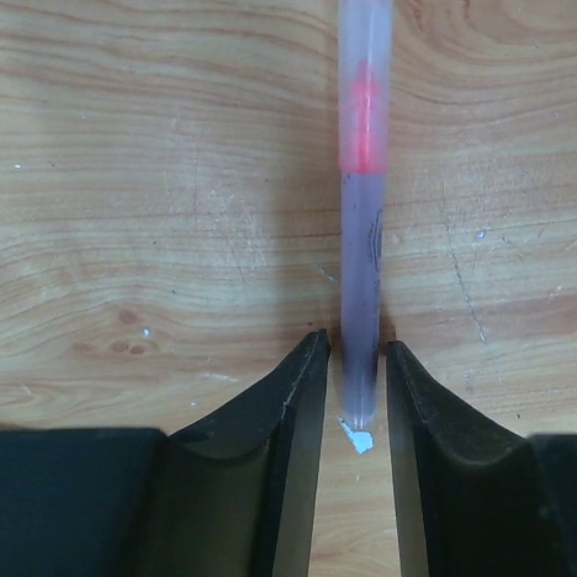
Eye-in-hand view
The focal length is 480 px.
Q: Is the gripper going to be short of the frosted cap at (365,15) even after moving 0.03m in the direction it points? Answer yes or no.
A: Yes.
Q: How much lateral travel brings the tool tip in line with the frosted cap? Give it in meters. Leave out the unit. Positive means left.
A: -0.002
